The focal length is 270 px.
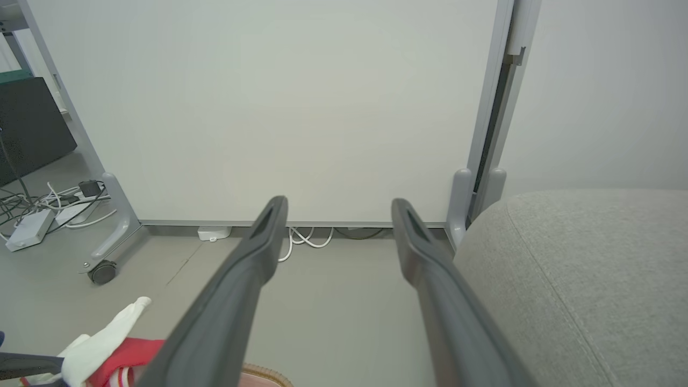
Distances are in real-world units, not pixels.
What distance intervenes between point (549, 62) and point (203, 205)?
0.892m

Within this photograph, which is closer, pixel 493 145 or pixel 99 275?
pixel 493 145

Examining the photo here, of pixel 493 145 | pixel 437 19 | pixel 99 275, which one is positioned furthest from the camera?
pixel 99 275

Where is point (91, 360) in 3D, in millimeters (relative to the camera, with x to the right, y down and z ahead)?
(-208, 141, 206)

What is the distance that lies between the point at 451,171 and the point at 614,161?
0.374 meters

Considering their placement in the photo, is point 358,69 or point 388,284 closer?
point 358,69

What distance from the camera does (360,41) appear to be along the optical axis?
504mm

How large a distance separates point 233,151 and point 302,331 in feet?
1.482

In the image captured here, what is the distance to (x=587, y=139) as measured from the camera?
0.560 meters

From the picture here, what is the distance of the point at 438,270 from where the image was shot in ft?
0.237

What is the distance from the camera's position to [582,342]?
183 mm

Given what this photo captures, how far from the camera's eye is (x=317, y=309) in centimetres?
59.8

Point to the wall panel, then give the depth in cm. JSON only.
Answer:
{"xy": [268, 107], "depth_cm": 58.8}

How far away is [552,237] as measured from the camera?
26.5cm

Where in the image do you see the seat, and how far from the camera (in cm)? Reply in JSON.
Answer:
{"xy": [580, 269], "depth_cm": 22.6}

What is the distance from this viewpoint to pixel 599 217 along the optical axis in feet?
0.880

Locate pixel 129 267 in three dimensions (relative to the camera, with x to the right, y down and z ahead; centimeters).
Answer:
(-60.9, 21.9, 73.9)

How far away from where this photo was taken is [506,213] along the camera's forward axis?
0.333m

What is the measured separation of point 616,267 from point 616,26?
1.692ft

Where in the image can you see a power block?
[24, 234]
